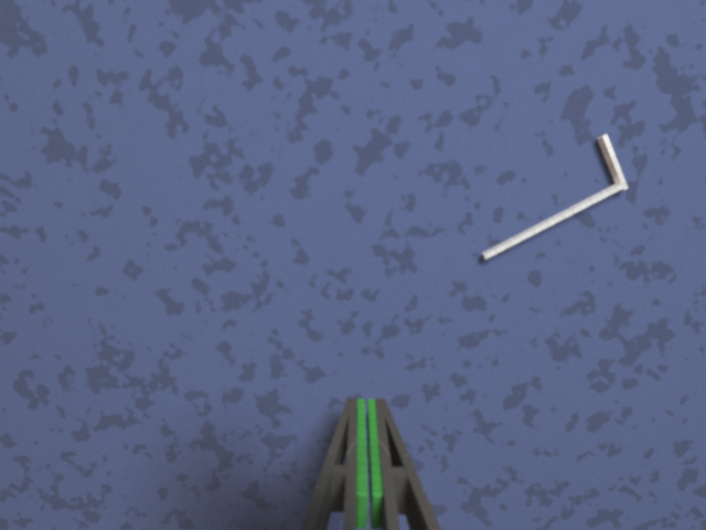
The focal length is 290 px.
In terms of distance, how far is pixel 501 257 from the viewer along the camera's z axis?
108 millimetres

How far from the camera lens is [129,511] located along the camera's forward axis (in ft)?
0.399

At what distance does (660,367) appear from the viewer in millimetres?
114

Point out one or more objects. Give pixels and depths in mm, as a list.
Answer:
- hex key [574, 209]: 103 mm

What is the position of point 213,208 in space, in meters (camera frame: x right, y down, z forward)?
(-0.050, -0.020, 0.105)

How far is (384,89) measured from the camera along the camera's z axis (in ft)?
0.329

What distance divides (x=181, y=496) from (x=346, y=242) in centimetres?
12.5

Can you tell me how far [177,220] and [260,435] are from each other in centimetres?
8.9

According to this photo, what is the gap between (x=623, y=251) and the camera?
0.355 feet

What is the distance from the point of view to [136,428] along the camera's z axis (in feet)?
0.383

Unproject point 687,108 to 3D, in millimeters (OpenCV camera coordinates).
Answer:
(116, -54, 102)

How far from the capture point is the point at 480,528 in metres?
0.123

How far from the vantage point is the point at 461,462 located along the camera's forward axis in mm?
119

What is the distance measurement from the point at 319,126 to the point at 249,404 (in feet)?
0.354

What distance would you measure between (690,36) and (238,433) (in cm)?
21.5
